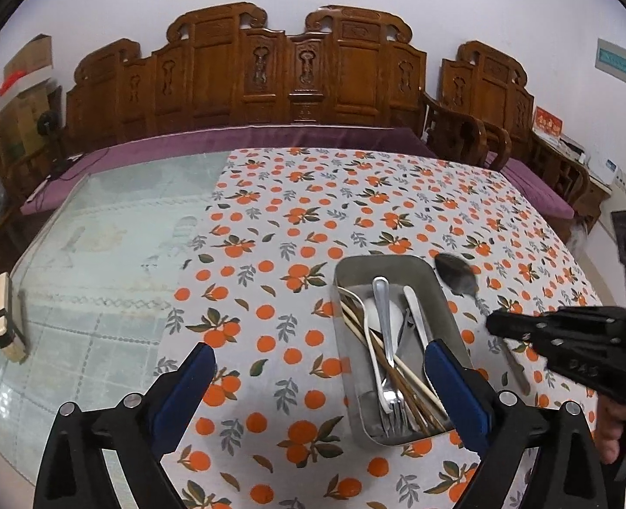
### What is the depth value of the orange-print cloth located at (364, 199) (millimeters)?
approximately 496mm

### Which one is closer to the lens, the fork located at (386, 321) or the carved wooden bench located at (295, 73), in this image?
the fork

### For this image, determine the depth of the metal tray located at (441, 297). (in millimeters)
approximately 277mm

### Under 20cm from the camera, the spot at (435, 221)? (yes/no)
no

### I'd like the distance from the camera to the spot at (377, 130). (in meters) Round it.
approximately 1.13m

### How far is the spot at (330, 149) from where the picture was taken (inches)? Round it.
approximately 26in

